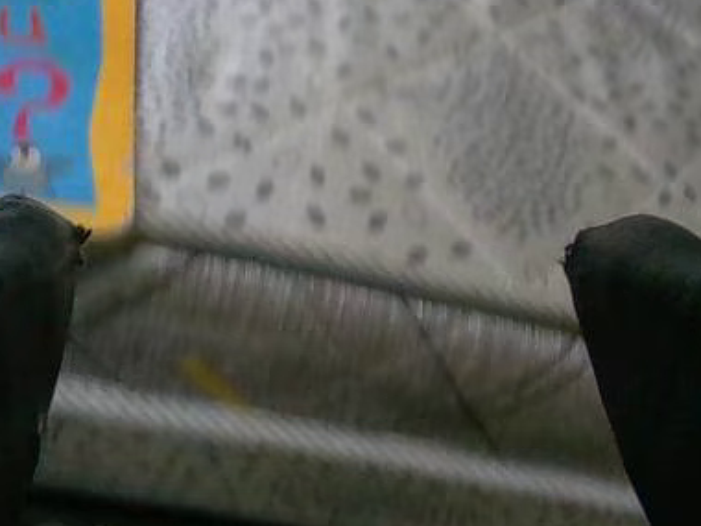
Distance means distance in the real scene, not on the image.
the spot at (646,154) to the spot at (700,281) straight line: 27.2 cm.
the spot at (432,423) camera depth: 28.1 cm.
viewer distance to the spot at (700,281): 7.9 cm.
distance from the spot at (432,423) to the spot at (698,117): 19.6 cm.
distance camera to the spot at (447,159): 29.1 cm.
